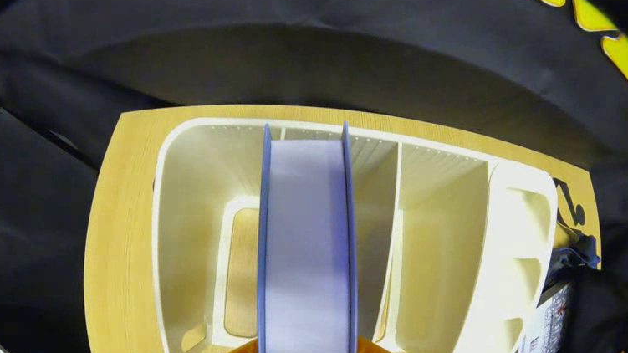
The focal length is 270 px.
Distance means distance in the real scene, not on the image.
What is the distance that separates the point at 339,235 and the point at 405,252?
235 mm

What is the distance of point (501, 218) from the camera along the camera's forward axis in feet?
0.552

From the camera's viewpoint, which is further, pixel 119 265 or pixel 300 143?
pixel 119 265

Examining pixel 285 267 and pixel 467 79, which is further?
pixel 467 79

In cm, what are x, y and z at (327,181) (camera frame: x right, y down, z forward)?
(0.6, 0.3, 11.9)

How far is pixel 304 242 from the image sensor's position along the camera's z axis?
0.345 feet

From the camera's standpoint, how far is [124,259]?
27.5 cm

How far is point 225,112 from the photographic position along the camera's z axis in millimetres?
374

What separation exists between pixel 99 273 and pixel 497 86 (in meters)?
0.603

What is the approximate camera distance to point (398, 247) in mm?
316

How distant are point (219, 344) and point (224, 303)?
0.064m

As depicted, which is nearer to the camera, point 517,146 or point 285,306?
point 285,306

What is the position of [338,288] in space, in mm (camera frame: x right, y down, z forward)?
(10, 50, 96)

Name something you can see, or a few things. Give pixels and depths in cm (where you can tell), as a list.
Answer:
- white bookshelf (437, 271)
- book (308, 280): 9.7 cm

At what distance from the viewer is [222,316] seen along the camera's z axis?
25.9 cm

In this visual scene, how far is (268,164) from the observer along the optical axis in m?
0.119

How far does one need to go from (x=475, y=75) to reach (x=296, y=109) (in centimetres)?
25.2

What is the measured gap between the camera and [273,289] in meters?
0.094
